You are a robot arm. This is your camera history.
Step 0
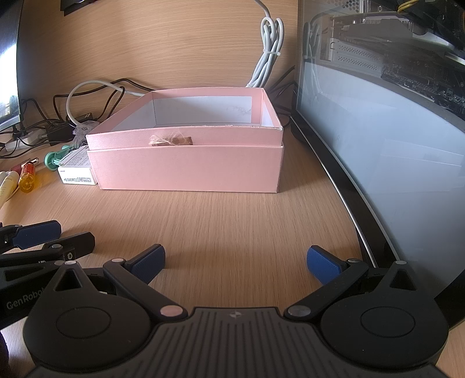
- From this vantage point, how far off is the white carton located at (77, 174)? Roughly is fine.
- 0.22 metres.
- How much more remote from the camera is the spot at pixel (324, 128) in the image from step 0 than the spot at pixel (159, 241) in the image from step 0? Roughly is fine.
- 0.06 metres.
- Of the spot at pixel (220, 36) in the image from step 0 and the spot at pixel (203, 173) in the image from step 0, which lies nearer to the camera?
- The spot at pixel (203, 173) in the image from step 0.
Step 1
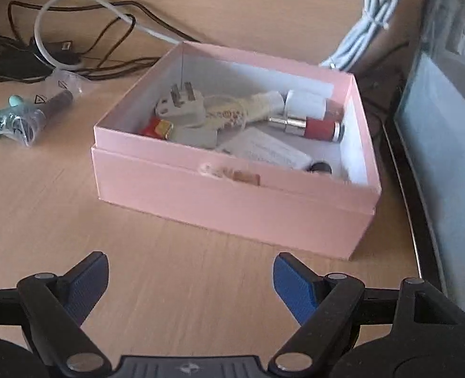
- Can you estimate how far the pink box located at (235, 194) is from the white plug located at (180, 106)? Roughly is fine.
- 0.14 metres.
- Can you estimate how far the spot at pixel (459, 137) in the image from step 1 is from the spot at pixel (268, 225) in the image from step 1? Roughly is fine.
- 0.16 metres.
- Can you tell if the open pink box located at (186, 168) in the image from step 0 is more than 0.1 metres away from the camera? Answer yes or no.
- Yes.
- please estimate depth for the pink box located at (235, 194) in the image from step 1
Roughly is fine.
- 0.23 metres.
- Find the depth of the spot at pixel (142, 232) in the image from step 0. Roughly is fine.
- 0.17 metres.
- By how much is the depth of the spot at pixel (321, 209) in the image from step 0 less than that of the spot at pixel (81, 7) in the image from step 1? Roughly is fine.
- 0.21 metres.
